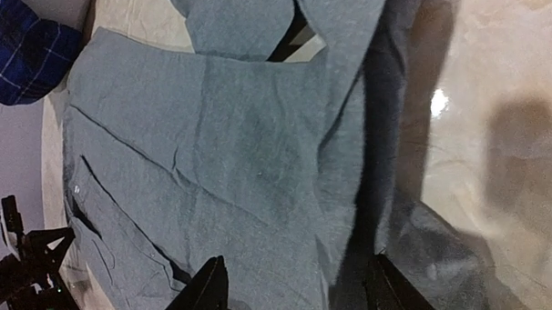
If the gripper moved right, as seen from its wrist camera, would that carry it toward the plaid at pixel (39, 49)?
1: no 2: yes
1
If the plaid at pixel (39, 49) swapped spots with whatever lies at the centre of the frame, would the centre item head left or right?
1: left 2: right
1
